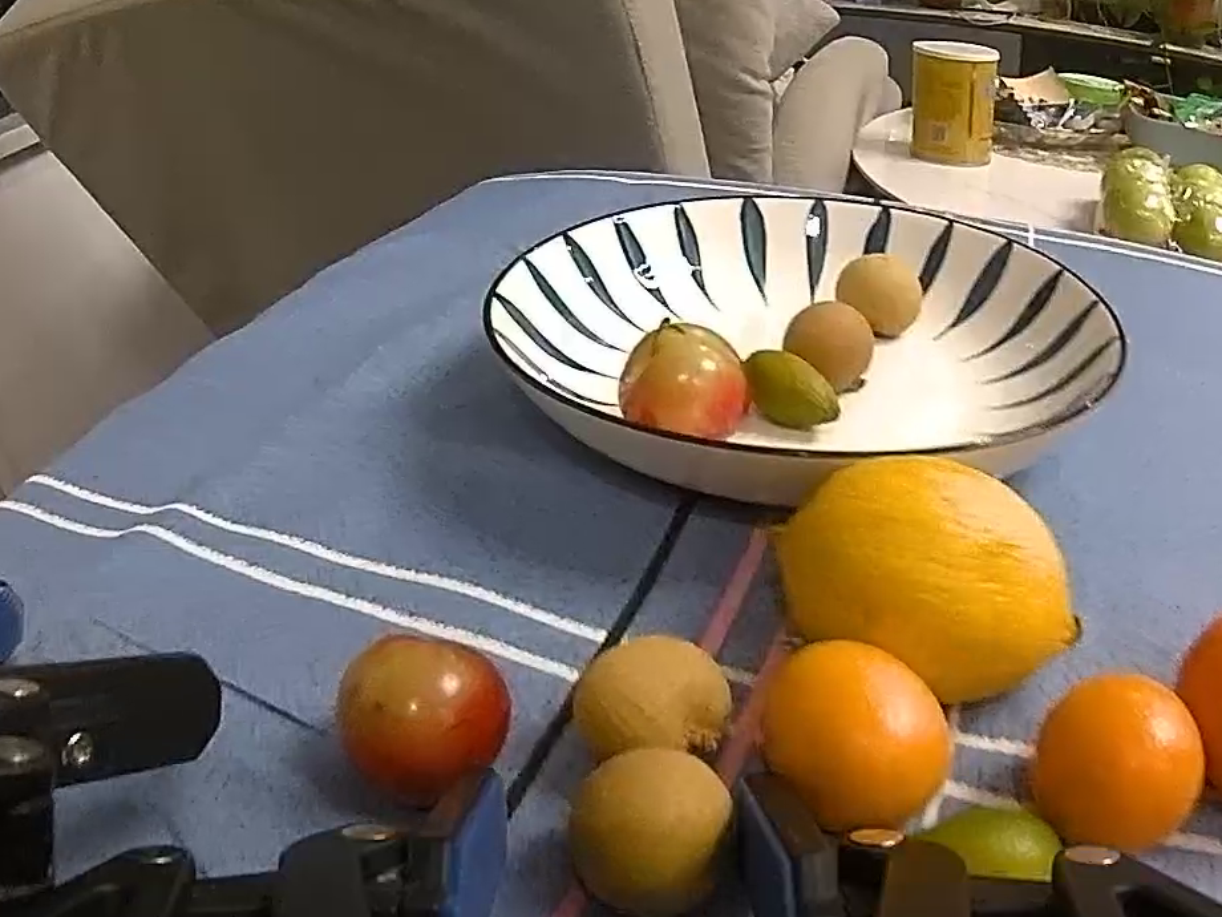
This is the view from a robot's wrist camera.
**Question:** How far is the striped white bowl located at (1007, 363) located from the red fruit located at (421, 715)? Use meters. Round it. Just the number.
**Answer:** 0.21

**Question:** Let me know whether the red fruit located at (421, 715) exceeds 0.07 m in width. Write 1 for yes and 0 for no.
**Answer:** 0

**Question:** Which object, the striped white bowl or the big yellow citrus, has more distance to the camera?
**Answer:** striped white bowl

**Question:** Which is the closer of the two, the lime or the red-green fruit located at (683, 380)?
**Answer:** lime

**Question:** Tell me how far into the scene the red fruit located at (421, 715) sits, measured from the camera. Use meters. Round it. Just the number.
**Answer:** 0.17

